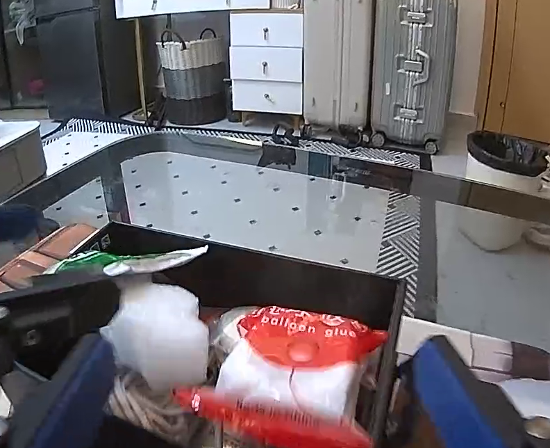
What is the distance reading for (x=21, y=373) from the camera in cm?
15.2

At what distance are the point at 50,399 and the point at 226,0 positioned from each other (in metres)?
1.980

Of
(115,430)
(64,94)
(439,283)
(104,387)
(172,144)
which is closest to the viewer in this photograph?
(104,387)

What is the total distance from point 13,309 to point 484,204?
0.482 m

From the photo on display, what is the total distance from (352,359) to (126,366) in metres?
0.085

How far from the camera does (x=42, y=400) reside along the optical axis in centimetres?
7.1

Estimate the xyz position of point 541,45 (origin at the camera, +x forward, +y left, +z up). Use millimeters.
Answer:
(1788, -1408, 942)

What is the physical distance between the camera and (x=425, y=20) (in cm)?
151.7

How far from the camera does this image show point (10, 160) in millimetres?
947

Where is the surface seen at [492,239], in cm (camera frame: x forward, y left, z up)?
(40.0, -22.4, -1.6)

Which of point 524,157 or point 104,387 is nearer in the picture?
point 104,387

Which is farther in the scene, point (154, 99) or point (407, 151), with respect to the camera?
point (154, 99)

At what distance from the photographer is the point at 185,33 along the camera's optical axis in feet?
7.513

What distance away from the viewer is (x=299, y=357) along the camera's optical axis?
0.479ft

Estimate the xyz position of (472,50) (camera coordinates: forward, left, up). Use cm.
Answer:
(194.3, -104.1, 91.3)

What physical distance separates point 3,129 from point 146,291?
1.194 metres

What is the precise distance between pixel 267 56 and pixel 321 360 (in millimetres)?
1878

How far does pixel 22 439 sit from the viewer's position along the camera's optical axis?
0.060 metres

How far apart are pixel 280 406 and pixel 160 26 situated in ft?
8.253

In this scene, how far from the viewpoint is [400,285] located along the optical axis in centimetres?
20.1

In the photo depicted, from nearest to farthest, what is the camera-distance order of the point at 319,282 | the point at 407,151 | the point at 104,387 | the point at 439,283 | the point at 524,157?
the point at 104,387 → the point at 319,282 → the point at 439,283 → the point at 524,157 → the point at 407,151

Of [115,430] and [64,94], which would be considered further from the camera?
[64,94]

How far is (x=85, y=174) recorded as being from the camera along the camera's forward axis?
53.5 centimetres
